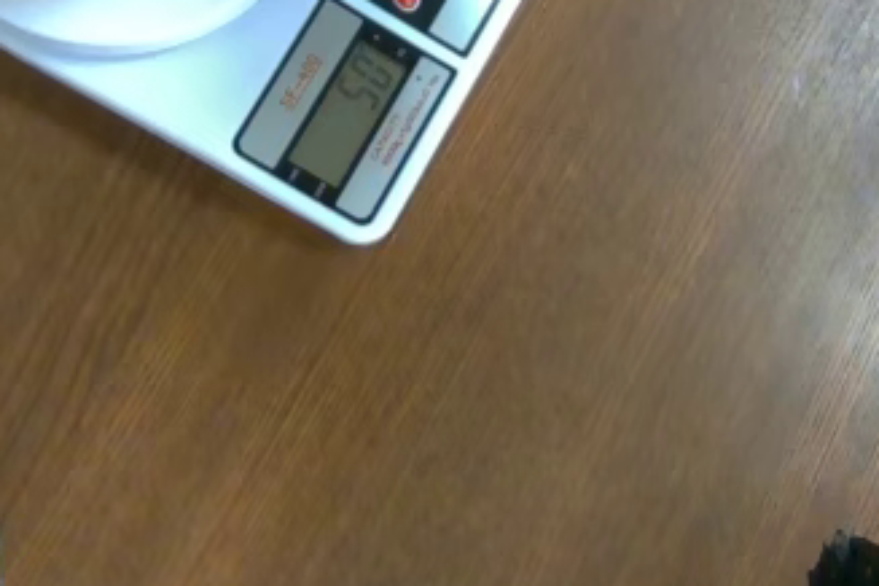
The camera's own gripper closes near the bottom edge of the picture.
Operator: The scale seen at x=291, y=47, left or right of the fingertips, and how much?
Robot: Left by 0.044 m
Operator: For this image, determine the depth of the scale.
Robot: 0.311 m
